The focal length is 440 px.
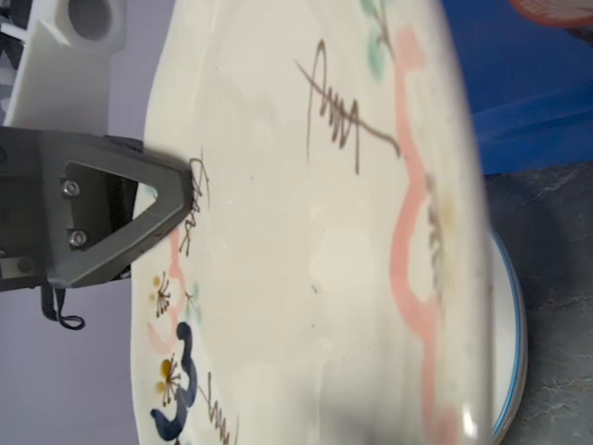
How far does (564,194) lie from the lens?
27.3cm

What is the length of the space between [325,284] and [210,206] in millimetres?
83

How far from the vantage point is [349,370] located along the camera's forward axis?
0.091 metres

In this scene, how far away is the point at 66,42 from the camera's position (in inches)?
9.11

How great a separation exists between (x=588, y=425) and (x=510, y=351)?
6.0cm

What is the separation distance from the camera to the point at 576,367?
242mm

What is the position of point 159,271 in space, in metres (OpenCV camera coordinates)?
(-0.062, 0.022, 0.209)

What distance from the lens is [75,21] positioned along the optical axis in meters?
0.233

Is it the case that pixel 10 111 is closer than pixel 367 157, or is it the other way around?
pixel 367 157

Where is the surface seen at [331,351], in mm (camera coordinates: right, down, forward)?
(8, 28, 99)

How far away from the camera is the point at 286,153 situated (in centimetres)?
12.0

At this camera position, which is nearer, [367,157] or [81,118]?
[367,157]

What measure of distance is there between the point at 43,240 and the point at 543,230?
286mm

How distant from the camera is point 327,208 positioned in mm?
101

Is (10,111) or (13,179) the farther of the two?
(10,111)

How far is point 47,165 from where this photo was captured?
213mm

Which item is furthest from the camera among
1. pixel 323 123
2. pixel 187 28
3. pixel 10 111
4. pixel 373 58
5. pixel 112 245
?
pixel 10 111

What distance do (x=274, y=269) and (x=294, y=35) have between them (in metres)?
0.057

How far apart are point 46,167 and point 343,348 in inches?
6.94

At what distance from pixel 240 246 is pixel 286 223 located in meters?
0.035

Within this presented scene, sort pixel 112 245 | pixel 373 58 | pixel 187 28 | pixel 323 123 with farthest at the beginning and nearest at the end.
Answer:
pixel 112 245
pixel 187 28
pixel 323 123
pixel 373 58

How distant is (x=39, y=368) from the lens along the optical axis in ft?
2.279

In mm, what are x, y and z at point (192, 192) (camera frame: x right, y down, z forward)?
(-41, -10, 189)
